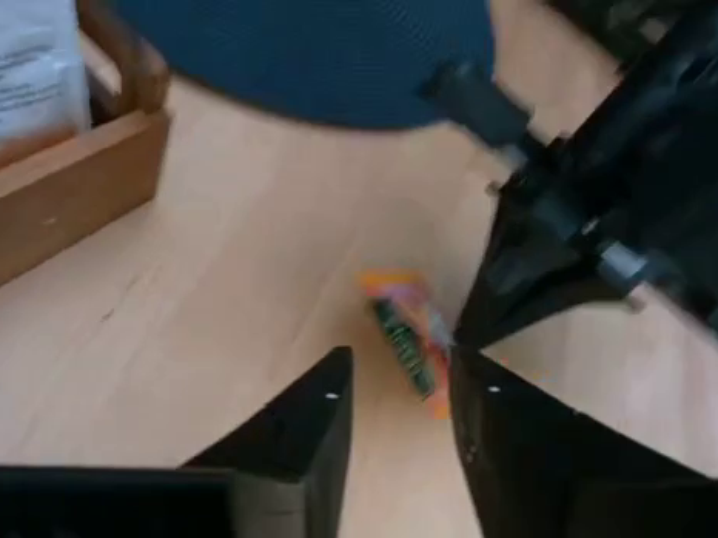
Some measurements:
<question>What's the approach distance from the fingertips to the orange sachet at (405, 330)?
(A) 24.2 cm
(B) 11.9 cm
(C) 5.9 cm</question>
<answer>(B) 11.9 cm</answer>
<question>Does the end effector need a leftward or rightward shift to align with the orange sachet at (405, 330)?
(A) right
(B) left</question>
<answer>(A) right</answer>
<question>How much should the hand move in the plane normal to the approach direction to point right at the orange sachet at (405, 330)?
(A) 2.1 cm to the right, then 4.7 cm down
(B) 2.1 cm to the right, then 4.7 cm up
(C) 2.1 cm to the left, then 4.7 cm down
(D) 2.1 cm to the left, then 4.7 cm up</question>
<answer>(A) 2.1 cm to the right, then 4.7 cm down</answer>
